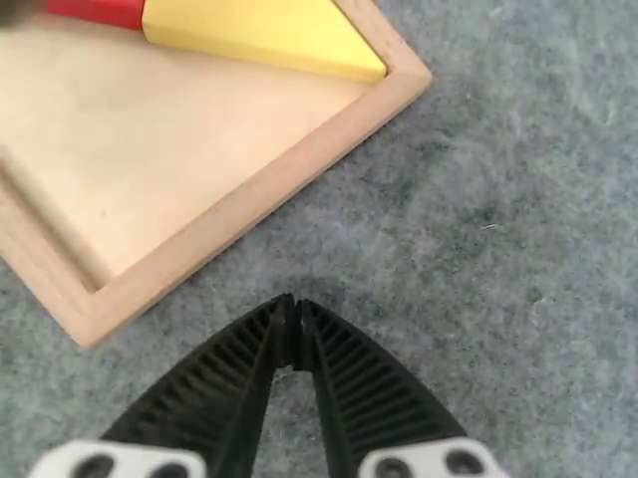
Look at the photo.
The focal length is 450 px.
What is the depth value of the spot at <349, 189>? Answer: About 14.2 centimetres.
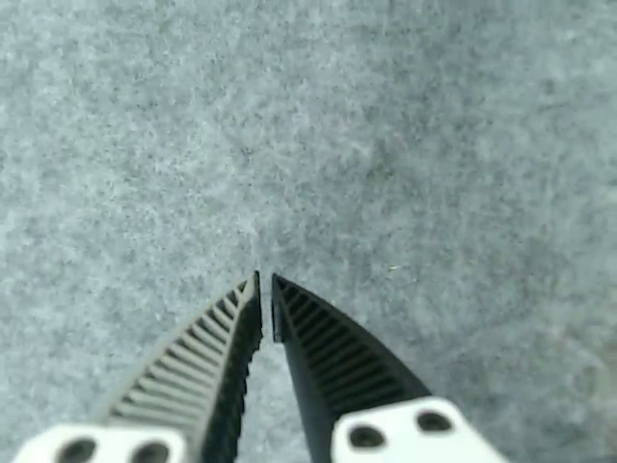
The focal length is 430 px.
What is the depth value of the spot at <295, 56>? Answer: About 14.1 centimetres.
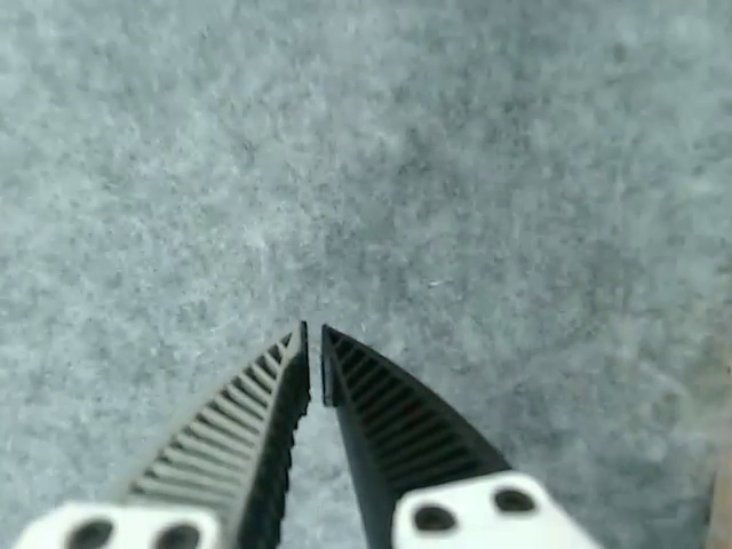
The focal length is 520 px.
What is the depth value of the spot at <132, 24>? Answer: About 13.5 centimetres.
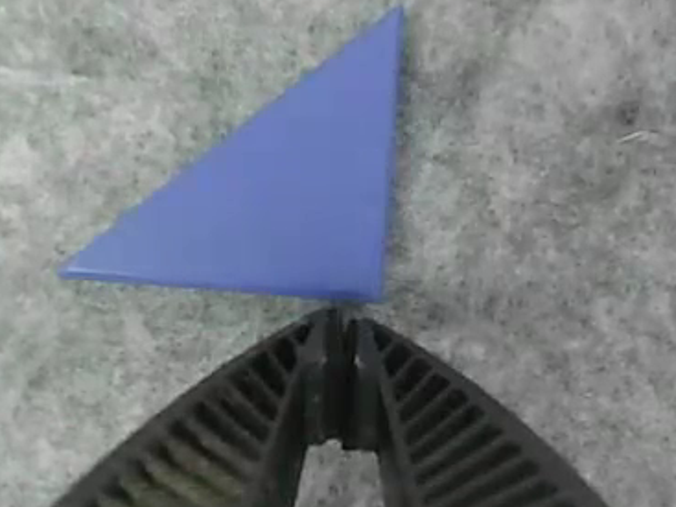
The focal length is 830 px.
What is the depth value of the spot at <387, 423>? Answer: About 10.6 centimetres.
